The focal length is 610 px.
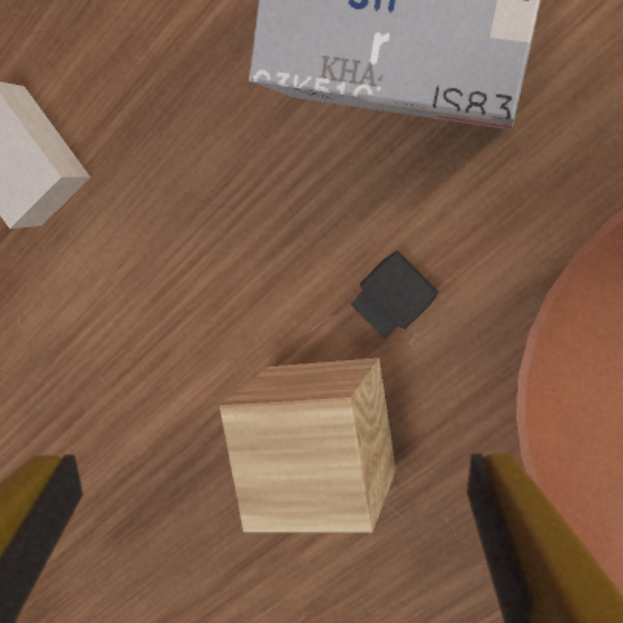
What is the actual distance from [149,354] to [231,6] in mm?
163

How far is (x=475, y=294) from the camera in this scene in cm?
24.8

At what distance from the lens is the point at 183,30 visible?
0.263 meters

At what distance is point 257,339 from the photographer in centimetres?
28.2

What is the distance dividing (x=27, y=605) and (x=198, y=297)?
219 mm

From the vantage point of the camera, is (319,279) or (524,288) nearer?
(524,288)

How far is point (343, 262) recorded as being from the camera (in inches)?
10.32

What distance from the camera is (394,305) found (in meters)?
0.251

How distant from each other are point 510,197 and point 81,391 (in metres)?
0.230

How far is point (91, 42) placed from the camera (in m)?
0.277

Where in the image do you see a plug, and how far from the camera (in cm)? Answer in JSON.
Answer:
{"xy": [393, 294], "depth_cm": 25.0}

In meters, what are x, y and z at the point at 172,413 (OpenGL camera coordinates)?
(-0.068, -0.050, -0.305)

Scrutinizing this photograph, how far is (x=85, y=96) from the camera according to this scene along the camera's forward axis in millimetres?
284

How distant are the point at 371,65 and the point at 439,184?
0.063m

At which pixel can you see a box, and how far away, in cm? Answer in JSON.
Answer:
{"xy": [399, 11], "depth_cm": 19.1}

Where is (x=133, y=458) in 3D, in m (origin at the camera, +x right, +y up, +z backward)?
(-0.090, -0.075, -0.318)

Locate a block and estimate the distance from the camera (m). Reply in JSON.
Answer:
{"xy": [311, 447], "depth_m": 0.226}

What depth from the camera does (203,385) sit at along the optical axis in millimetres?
296
